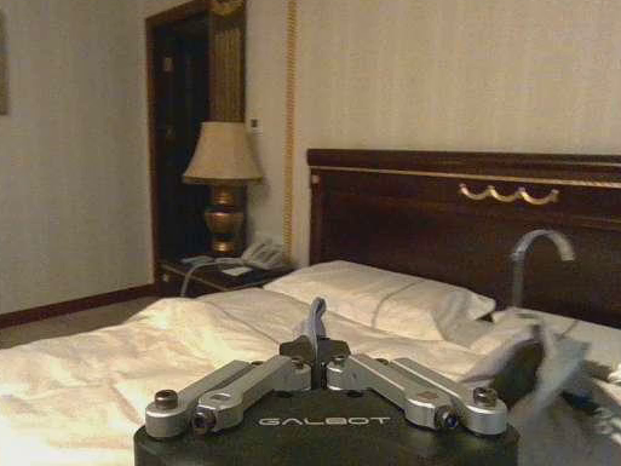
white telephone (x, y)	column 264, row 254
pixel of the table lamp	column 222, row 159
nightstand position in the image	column 223, row 278
